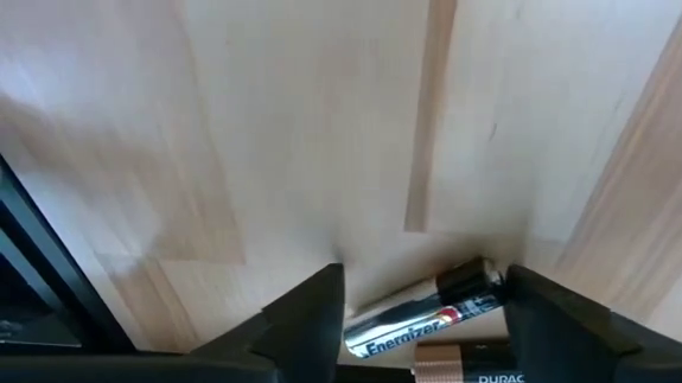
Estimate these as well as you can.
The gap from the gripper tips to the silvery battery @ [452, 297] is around 1.0 centimeters.
